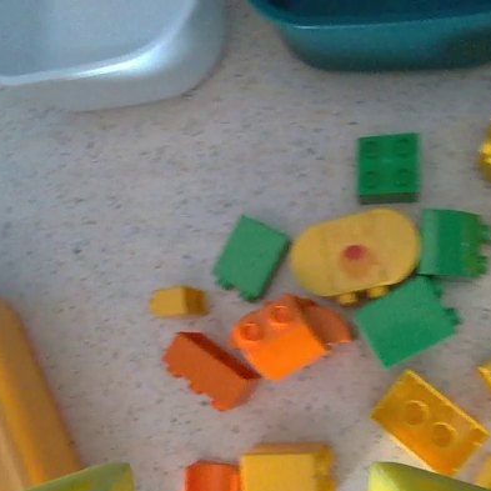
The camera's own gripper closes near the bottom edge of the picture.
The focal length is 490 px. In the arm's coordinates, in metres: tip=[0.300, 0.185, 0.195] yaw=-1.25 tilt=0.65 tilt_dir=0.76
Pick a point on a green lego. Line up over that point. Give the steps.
Green lego: at (255, 250)
Where the gripper would land: (351, 407)
Offset right in the image ≈ -0.049 m
Offset up in the image ≈ 0.088 m
Image right, in the arm's axes = (cos(yaw), sin(yaw)) = (cos(-1.25), sin(-1.25)) = (0.315, -0.949)
Image up, in the arm's axes = (-sin(yaw), cos(yaw)) = (0.949, 0.315)
Move = offset right × image right + offset up × image up = -0.049 × (0.315, -0.949) + 0.088 × (0.949, 0.315) = (0.068, 0.074) m
New position = tip + move = (0.300, 0.185) + (0.068, 0.074) = (0.368, 0.259) m
Distance to move = √(0.068² + 0.074²) = 0.100 m
Lined up before moving (within 0.02 m)? 0.100 ≥ 0.02, so no
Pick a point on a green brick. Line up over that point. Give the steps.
Green brick: at (405, 321)
Where the gripper would land: (351, 407)
Offset right in the image ≈ 0.030 m
Offset up in the image ≈ 0.044 m
Image right, in the arm's axes = (cos(yaw), sin(yaw)) = (cos(-1.25), sin(-1.25)) = (0.315, -0.949)
Image up, in the arm's axes = (-sin(yaw), cos(yaw)) = (0.949, 0.315)
Move = offset right × image right + offset up × image up = 0.030 × (0.315, -0.949) + 0.044 × (0.949, 0.315) = (0.051, -0.015) m
New position = tip + move = (0.300, 0.185) + (0.051, -0.015) = (0.351, 0.170) m
Distance to move = √(0.051² + (-0.015)²) = 0.053 m
Lined up before moving (within 0.02 m)? 0.053 ≥ 0.02, so no
